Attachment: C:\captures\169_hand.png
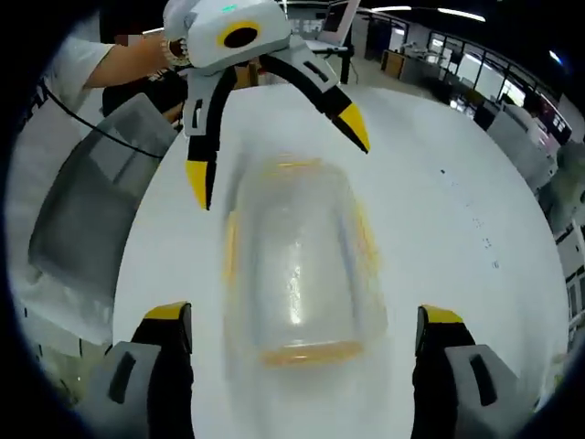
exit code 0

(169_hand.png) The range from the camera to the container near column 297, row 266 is twenty-one centimetres.
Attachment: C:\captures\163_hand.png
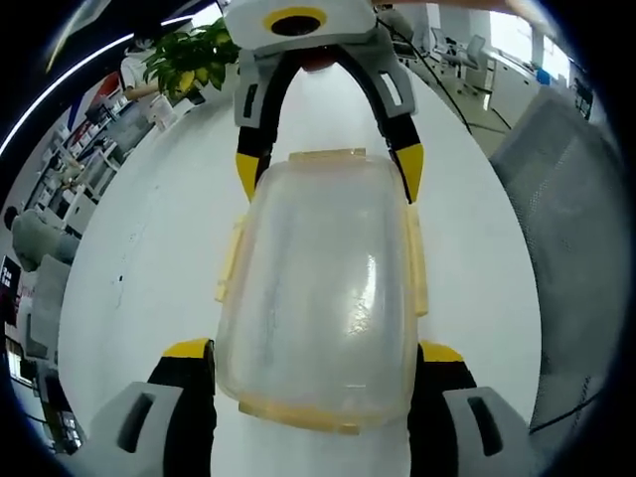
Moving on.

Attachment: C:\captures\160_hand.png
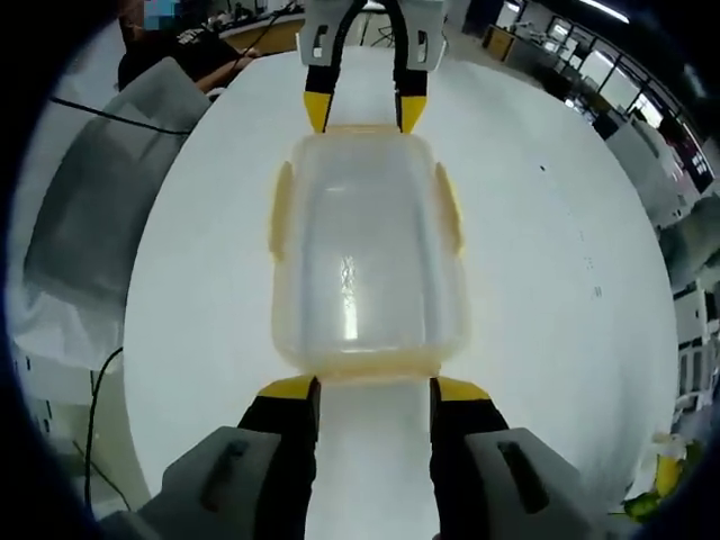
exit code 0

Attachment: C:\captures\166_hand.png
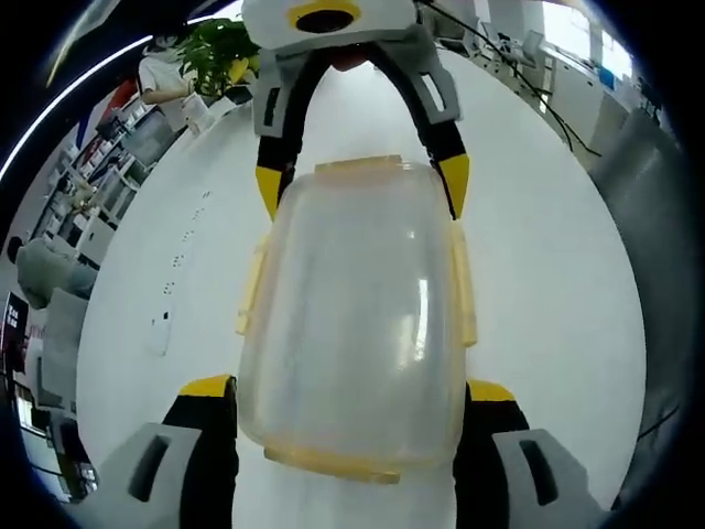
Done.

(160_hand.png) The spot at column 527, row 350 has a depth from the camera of nineteen centimetres.
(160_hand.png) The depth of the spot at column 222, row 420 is fifteen centimetres.
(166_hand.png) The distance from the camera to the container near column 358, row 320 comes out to ten centimetres.
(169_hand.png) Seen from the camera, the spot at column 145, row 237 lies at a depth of twenty-three centimetres.
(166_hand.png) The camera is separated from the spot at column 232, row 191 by thirty-one centimetres.
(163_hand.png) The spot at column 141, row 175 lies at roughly forty-three centimetres from the camera.
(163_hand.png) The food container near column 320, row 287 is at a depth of eleven centimetres.
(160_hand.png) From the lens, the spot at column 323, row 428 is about sixteen centimetres away.
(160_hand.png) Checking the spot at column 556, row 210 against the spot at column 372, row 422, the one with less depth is the spot at column 372, row 422.
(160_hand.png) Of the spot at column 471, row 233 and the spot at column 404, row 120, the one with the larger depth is the spot at column 471, row 233.
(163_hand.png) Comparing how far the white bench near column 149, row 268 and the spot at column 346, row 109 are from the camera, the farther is the spot at column 346, row 109.
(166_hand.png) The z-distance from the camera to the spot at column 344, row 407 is nine centimetres.
